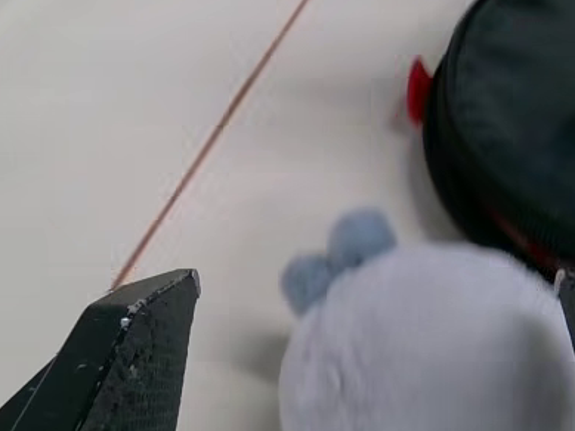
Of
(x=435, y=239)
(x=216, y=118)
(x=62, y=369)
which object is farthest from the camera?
(x=216, y=118)

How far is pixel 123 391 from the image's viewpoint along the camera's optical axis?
0.223 ft

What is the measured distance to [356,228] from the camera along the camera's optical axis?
140mm

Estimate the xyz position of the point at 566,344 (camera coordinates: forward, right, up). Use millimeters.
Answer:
(96, 48, -22)

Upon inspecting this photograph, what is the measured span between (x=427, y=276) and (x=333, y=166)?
0.111 m

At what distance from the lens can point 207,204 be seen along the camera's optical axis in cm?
22.1

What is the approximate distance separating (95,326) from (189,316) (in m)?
0.024

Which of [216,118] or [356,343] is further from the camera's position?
[216,118]

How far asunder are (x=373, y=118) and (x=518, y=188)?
0.227ft

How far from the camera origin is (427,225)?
19.4cm

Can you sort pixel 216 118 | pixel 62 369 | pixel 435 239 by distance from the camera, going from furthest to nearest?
pixel 216 118 > pixel 435 239 > pixel 62 369

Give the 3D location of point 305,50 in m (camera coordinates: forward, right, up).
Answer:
(0.267, 0.008, 0.074)

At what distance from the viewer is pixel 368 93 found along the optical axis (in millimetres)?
239

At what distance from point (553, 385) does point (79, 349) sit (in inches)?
2.90

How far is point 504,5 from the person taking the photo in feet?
0.781

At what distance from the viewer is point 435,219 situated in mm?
194

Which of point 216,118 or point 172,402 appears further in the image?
point 216,118

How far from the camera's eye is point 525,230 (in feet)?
0.569

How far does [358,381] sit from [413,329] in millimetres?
14

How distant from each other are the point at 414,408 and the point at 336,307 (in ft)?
0.087

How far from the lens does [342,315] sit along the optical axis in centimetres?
11.4

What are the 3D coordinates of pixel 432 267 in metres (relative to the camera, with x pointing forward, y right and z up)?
(0.113, 0.029, -0.010)
